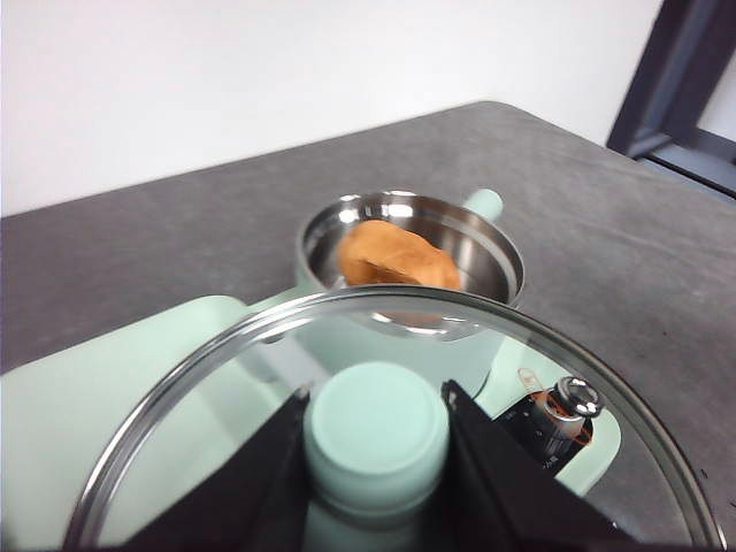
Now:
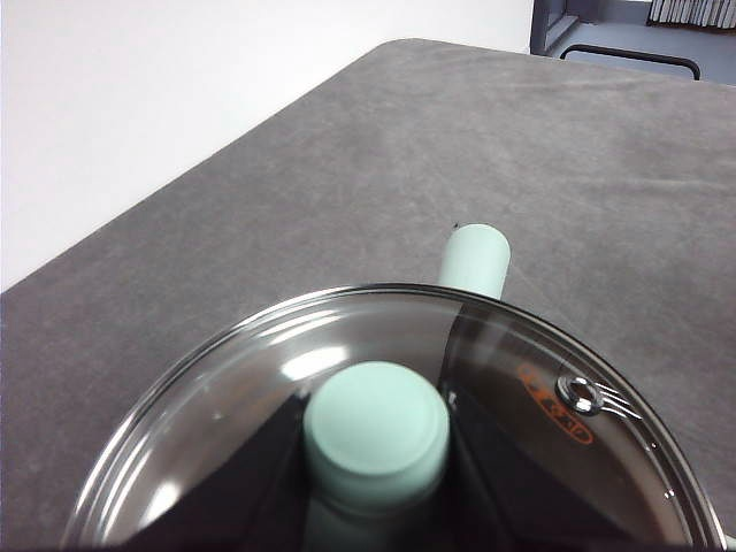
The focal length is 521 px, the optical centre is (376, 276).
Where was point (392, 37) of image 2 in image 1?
[493, 98]
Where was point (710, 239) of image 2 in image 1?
[645, 275]
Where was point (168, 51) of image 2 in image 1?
[343, 60]
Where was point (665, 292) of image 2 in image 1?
[599, 290]
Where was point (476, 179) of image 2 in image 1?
[511, 200]
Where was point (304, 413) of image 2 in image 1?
on the gripper
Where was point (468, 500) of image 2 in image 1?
on the gripper
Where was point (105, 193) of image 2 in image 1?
[275, 133]
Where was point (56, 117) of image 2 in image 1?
[270, 78]
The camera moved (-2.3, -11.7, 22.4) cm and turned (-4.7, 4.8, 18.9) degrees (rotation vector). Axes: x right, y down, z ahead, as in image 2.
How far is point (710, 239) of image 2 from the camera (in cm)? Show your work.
Match in image 1: (645, 275)
Lens distortion: small
With the camera's turn undone = (645, 275) rotated by (4.7, -4.8, -18.9) degrees = (574, 156)
Shift in x = 574 − 710 = -136 px
Pixels from centre = 574 − 376 = 198 px
Depth = (focal length × move right − pixels from centre × move ahead) ÷ shift = (521 × (-2.3) − 198 × 22.4) ÷ (-136) = (-1198.3 − 4435.2) ÷ (-136) = -5633.5 ÷ (-136) = 41.4 cm
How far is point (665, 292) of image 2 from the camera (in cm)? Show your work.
Match in image 1: (599, 290)
Lens distortion: small
With the camera's turn undone = (599, 290) rotated by (4.7, -4.8, -18.9) degrees = (537, 184)
Shift in x = 537 − 665 = -128 px
Pixels from centre = 537 − 376 = 161 px
Depth = (focal length × move right − pixels from centre × move ahead) ÷ shift = (521 × (-2.3) − 161 × 22.4) ÷ (-128) = (-1198.3 − 3606.4) ÷ (-128) = -4804.7 ÷ (-128) = 37.5 cm
